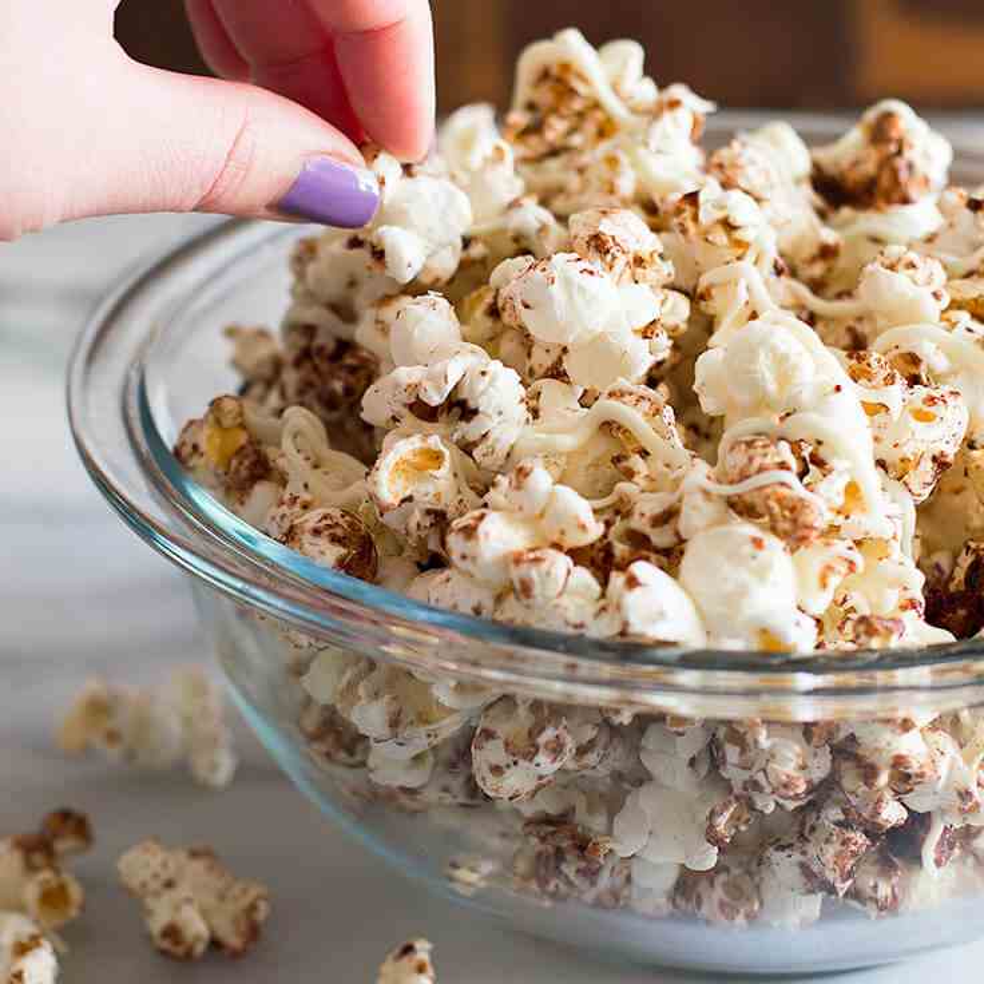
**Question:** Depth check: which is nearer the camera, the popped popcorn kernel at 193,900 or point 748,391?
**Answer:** point 748,391

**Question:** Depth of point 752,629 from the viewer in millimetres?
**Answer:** 411

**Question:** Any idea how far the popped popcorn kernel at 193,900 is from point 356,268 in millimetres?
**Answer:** 127

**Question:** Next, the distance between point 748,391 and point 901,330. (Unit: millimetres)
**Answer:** 41

